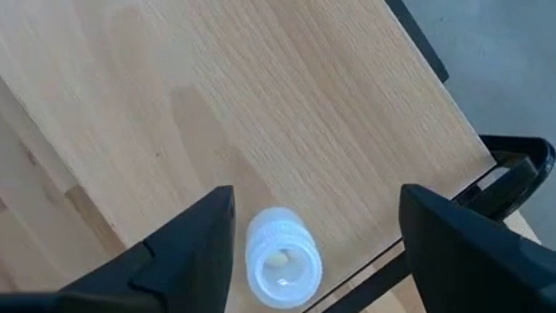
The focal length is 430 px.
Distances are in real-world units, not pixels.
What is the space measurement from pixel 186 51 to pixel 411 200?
17.3cm

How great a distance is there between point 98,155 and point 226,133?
2.73 inches

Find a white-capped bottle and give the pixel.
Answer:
(282, 257)

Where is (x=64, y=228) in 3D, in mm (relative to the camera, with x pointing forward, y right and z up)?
(380, -185, -62)

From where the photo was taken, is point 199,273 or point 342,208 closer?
point 199,273

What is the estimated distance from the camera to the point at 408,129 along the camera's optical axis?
0.245m

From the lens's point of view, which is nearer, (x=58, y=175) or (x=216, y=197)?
(x=216, y=197)

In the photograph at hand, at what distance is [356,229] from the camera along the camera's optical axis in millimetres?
245

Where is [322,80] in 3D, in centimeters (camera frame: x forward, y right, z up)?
(24.1, 2.5, 4.3)

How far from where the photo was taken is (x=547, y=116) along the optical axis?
4.109ft

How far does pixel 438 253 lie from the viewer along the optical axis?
0.086m

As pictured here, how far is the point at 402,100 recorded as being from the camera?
244mm

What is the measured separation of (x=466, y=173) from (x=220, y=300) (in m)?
0.198

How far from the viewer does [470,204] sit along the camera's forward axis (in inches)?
8.75

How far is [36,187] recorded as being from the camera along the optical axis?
37.6 centimetres

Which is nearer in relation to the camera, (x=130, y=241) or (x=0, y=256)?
(x=130, y=241)

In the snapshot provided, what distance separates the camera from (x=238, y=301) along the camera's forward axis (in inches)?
9.55

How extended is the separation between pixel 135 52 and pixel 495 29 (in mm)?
1257
